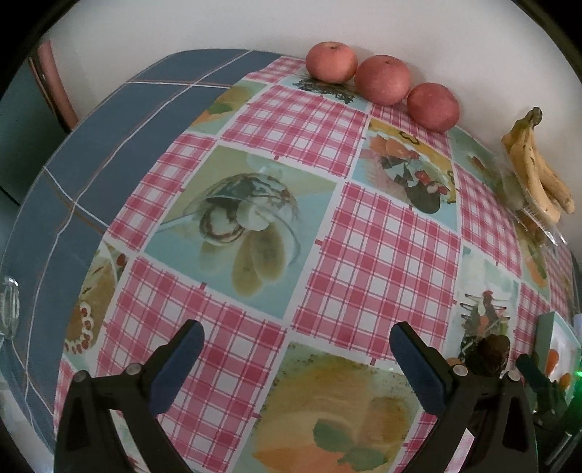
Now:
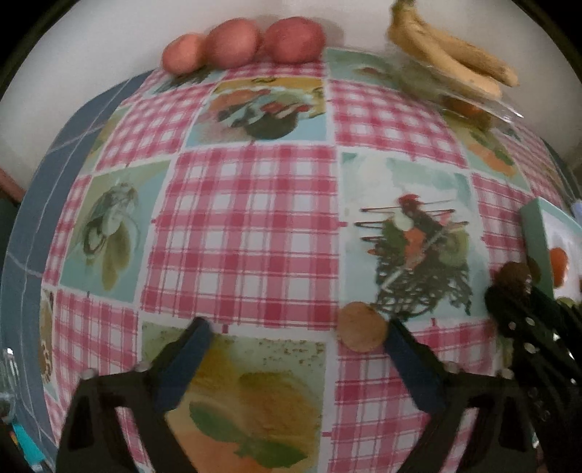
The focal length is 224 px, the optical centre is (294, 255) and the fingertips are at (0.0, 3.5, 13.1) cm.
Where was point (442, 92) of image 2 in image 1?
[524, 211]
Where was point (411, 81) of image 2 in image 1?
[508, 193]
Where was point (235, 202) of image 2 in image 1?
[396, 259]
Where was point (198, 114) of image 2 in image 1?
[361, 147]
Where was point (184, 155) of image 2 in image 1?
[351, 186]
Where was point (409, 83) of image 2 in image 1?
[506, 194]
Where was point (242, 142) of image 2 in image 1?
[403, 202]
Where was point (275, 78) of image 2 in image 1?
[419, 141]
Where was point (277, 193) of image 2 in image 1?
[424, 263]
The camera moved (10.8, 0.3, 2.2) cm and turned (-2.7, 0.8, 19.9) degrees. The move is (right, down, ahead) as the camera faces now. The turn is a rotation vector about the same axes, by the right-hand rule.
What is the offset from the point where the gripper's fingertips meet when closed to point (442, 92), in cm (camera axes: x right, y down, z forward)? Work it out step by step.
Same point in image 1: (524, 211)
Lens distortion: too large to triangulate
Estimated depth ≈ 14.8 cm
Right of the camera ≈ 15.5 cm
Down from the camera ≈ -17.1 cm
From the fingertips = (right, down, depth) - fingertips = (15.5, -17.1, 14.8) - (0.0, 3.5, 13.1) = (15.5, -20.6, 1.7) cm
Is that point where the fingertips would close? no
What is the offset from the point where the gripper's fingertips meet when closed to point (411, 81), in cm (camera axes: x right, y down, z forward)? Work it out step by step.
Same point in image 1: (508, 193)
Lens distortion: too large to triangulate
Estimated depth ≈ 15.7 cm
Right of the camera ≈ 12.3 cm
Down from the camera ≈ -18.3 cm
From the fingertips = (right, down, depth) - fingertips = (12.3, -18.3, 15.7) - (0.0, 3.5, 13.1) = (12.3, -21.8, 2.6) cm
Is that point where the fingertips would close? no
